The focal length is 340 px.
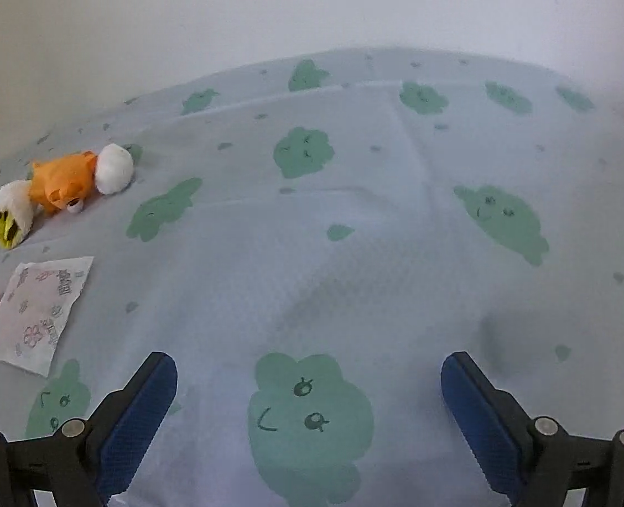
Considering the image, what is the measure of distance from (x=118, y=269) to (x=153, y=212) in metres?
0.05

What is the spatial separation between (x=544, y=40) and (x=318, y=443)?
51.0 cm

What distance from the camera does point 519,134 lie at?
0.716ft

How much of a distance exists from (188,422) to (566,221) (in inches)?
8.47

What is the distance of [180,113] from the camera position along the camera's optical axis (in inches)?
13.08

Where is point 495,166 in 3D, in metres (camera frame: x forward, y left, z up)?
(0.195, -0.120, 0.057)

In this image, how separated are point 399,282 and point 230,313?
7.8 centimetres

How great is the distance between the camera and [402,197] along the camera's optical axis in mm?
187

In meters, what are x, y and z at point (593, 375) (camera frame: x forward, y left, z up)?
(0.099, -0.117, -0.050)

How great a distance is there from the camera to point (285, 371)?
12.9 cm

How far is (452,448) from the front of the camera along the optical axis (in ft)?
0.32

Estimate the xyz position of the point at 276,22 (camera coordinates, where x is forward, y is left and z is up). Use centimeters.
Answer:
(34.6, 4.3, 28.1)

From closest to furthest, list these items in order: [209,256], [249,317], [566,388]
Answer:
[566,388] < [249,317] < [209,256]

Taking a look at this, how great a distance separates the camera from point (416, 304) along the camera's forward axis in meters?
0.14

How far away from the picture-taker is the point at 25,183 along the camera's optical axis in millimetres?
227

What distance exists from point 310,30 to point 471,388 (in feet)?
1.35

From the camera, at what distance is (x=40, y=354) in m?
0.14

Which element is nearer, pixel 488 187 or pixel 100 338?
pixel 100 338

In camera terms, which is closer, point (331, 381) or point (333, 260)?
point (331, 381)

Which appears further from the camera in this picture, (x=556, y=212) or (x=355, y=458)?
(x=556, y=212)

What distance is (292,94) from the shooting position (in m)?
0.31

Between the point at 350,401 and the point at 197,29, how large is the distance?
442mm

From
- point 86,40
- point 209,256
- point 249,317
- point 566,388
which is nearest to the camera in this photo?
point 566,388
